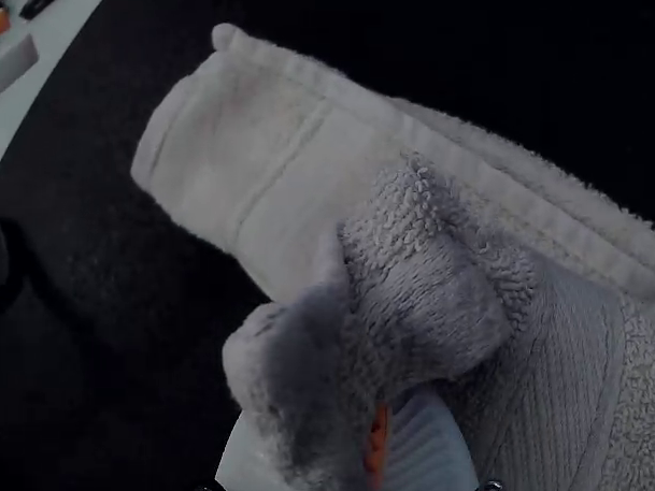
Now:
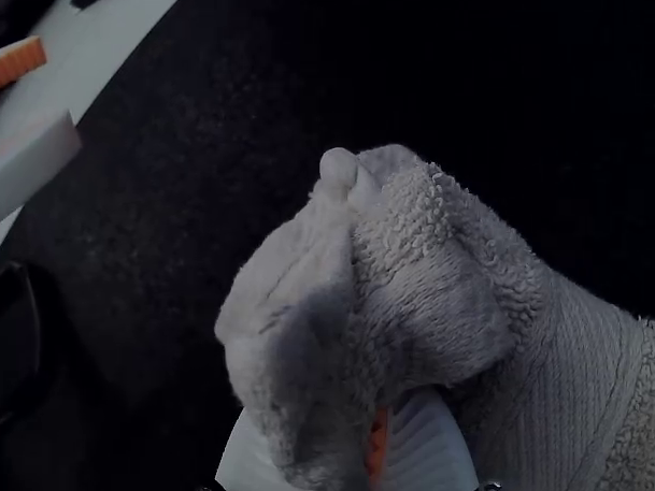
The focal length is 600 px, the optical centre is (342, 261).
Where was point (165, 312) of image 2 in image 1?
[106, 209]
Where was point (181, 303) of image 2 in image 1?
[118, 198]
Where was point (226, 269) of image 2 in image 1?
hidden
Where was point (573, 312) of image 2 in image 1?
moved
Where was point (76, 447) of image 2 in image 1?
[40, 347]
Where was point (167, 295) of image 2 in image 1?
[107, 197]
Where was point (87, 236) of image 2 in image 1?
[45, 180]
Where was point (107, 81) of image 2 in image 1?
[56, 64]
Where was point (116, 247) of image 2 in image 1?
[68, 178]
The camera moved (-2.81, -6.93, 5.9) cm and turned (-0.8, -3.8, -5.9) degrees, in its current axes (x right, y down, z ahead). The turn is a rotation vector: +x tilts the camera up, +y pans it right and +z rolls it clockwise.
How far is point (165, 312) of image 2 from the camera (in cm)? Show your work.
Same point in image 1: (106, 209)
Lens distortion: too large to triangulate
Estimated depth ≈ 26.2 cm
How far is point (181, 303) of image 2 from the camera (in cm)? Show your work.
Same point in image 1: (118, 198)
Lens distortion: too large to triangulate
Estimated depth ≈ 25.7 cm
